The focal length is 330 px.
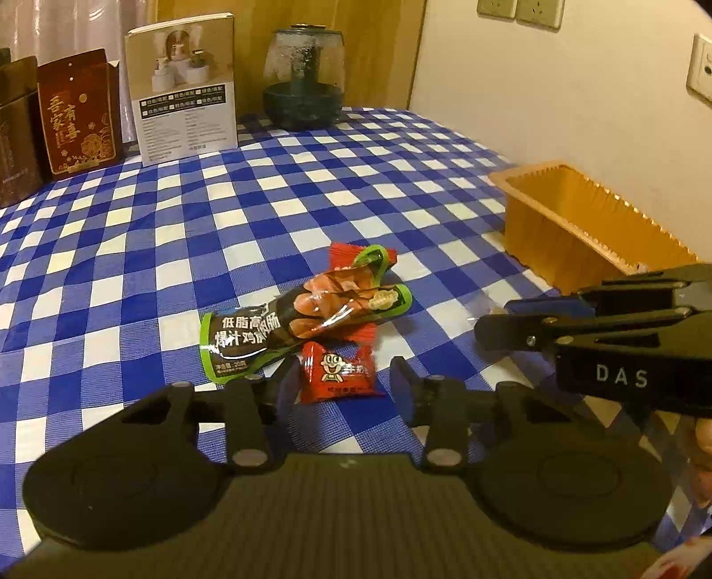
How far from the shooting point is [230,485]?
51 mm

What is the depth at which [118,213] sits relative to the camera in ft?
0.871

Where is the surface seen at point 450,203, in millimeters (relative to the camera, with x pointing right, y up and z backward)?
(109, 82, -333)

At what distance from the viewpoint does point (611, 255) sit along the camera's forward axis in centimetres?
17.2

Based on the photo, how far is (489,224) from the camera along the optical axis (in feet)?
1.013

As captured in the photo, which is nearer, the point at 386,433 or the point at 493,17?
the point at 386,433

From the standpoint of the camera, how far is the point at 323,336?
0.175 m

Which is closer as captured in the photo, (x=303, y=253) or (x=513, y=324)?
(x=513, y=324)

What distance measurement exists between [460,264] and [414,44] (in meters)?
0.563

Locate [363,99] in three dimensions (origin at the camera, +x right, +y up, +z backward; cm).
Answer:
(3.4, 36.2, -59.5)

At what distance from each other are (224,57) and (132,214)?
214 mm

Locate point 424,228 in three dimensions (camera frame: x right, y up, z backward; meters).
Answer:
(0.069, 0.047, -0.288)

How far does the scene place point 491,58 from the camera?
0.438 m

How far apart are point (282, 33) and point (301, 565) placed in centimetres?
51.5

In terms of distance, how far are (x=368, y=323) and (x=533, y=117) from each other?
46.8 centimetres

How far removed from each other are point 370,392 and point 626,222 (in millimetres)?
363

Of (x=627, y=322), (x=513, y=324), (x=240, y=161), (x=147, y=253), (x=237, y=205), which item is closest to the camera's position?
(x=627, y=322)

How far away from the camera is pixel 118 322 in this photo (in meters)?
0.176

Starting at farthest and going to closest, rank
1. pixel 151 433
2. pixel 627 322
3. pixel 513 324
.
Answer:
pixel 513 324 > pixel 627 322 > pixel 151 433

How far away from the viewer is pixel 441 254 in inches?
10.25

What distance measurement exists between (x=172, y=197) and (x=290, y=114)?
0.234 m

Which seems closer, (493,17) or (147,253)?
(147,253)

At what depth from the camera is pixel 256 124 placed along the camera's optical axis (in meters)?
0.471
